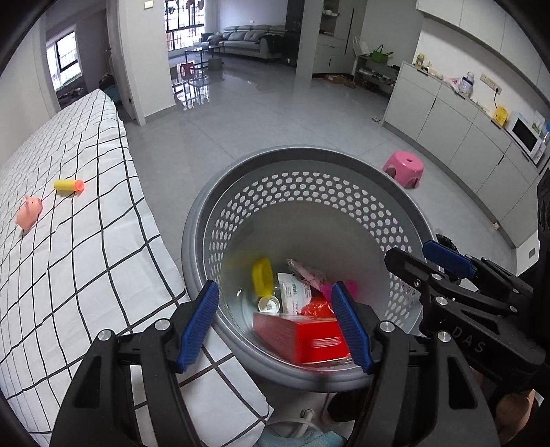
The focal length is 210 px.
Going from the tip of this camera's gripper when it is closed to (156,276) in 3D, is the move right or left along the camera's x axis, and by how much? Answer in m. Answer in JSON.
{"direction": "left", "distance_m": 0.075}

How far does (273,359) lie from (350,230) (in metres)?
0.246

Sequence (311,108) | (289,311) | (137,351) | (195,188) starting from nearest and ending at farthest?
(137,351), (289,311), (195,188), (311,108)

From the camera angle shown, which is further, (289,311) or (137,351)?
(289,311)

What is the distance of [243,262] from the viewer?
325mm

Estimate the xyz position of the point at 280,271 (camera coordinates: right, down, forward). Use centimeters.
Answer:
(1.1, 8.0, 40.1)

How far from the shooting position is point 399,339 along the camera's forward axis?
6.2 centimetres

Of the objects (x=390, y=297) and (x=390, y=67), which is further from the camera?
(x=390, y=67)

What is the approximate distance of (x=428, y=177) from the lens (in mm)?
1460

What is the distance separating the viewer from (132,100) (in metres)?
1.449

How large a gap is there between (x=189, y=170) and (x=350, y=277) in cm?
123.8

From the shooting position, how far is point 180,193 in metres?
1.142

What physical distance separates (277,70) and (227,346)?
13.145 ft

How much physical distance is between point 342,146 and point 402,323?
5.350ft

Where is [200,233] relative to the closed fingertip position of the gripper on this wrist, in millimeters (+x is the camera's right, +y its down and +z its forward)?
(-62, -32, 39)

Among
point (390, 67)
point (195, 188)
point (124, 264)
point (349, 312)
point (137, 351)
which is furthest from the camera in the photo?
point (390, 67)

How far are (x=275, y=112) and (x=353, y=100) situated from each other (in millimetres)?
1288

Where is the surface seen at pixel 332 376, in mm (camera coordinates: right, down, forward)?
(36, 93, 107)

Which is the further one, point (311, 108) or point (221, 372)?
point (311, 108)

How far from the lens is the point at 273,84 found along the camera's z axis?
7.771ft

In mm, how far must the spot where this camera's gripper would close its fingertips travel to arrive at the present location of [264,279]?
242

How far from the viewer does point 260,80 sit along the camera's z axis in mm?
2462

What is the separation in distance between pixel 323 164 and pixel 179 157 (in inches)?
54.19

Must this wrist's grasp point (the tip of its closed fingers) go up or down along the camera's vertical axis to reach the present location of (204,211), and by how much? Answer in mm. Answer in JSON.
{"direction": "up", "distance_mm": 51}

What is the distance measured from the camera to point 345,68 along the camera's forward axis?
2.791m

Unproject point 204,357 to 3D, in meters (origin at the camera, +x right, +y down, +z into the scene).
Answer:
(-0.038, 0.069, 0.094)

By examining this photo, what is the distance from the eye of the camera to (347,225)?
1.024 ft
